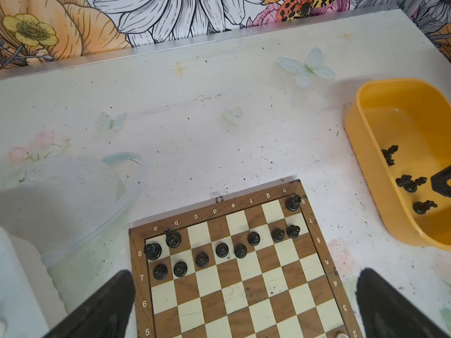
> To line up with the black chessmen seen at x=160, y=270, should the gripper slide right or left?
left
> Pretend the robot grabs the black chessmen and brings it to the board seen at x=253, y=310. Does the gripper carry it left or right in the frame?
right
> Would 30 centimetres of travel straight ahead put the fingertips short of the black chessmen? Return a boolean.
false
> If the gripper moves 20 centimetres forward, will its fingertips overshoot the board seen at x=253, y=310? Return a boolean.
true
